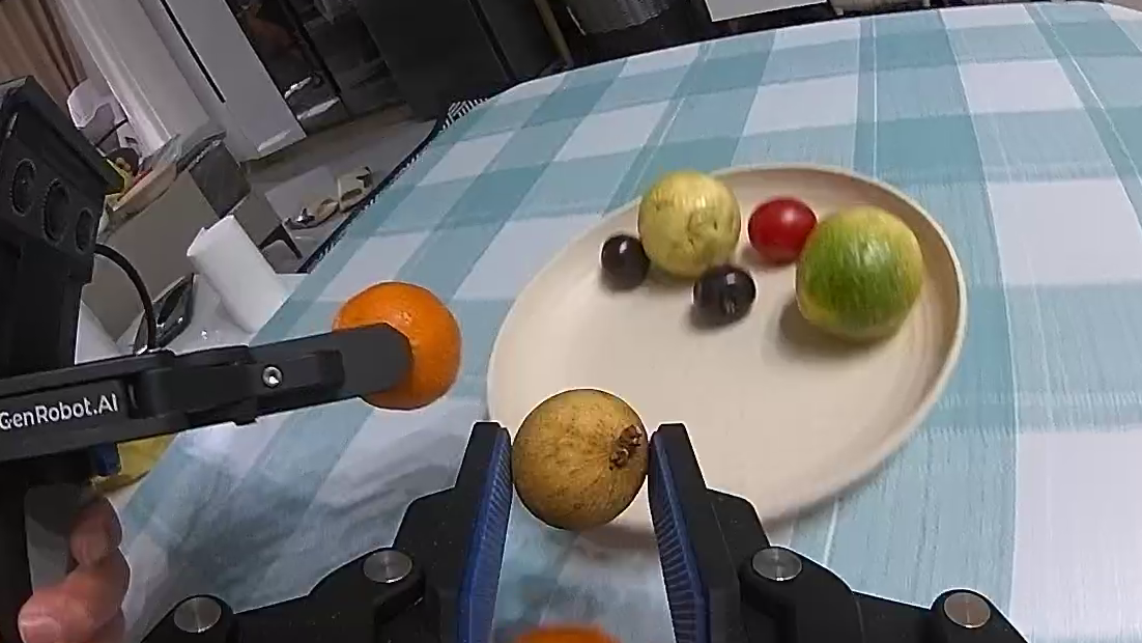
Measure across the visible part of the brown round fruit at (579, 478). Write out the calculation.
Actual size ≈ 2.7 cm
Edge pixels: (579, 389), (579, 529)
Apparent size = 529 − 389 = 140 px
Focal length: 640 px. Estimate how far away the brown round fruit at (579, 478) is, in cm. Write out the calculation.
Depth = focal length × actual size / apparent size = 640 × 2.7 / 140 = 12.3 cm
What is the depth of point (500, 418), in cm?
24.7
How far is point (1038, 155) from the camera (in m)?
0.266
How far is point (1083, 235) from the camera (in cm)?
21.7
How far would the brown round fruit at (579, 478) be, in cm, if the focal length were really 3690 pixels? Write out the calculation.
Depth = focal length × actual size / apparent size = 3690 × 2.7 / 140 = 71.2 cm
